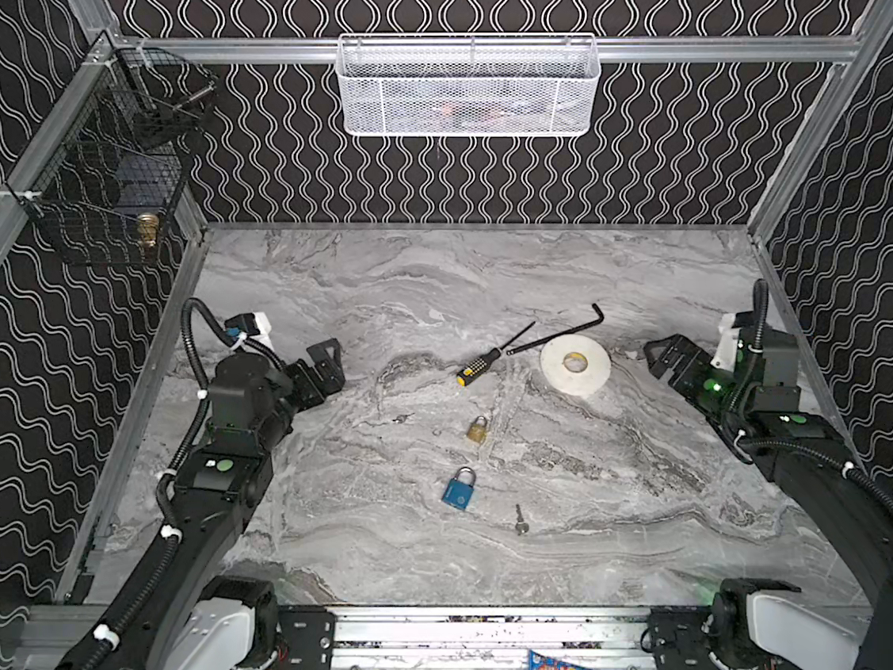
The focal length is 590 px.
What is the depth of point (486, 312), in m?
1.09
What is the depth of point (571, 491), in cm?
88.2
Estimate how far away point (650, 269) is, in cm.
116.2
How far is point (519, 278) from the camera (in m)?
1.15
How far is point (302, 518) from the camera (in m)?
0.86
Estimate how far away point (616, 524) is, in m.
0.85
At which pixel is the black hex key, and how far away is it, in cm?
(595, 308), 109.6 cm
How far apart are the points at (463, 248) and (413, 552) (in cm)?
58.0
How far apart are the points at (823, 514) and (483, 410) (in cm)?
51.4
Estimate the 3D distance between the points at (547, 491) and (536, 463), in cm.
4.5
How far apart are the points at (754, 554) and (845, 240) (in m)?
0.53
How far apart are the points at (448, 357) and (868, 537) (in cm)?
64.9
